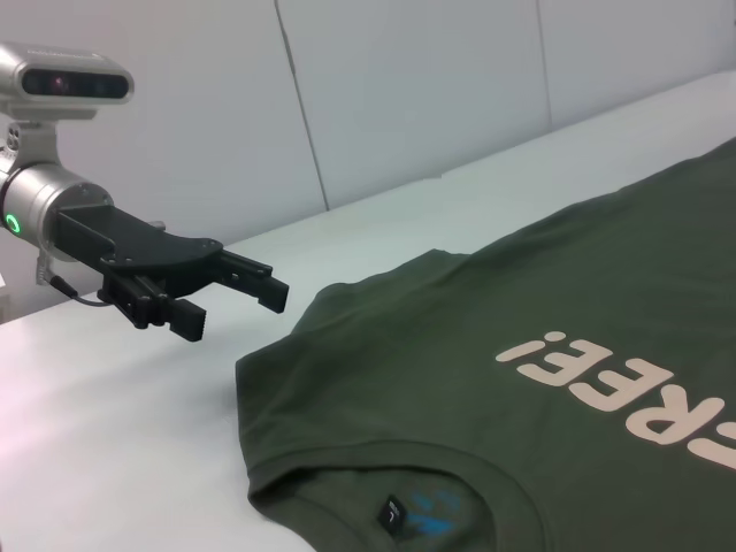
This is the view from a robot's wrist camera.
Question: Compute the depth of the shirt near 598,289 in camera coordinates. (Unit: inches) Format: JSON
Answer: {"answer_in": 20.4}

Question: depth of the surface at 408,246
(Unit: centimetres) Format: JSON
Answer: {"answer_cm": 71.2}

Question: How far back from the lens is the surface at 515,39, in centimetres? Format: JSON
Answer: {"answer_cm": 100.7}

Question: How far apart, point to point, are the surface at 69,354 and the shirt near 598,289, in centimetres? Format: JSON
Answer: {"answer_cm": 46.1}

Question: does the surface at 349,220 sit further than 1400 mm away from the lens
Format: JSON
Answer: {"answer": false}

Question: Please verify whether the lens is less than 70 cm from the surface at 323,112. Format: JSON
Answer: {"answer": false}

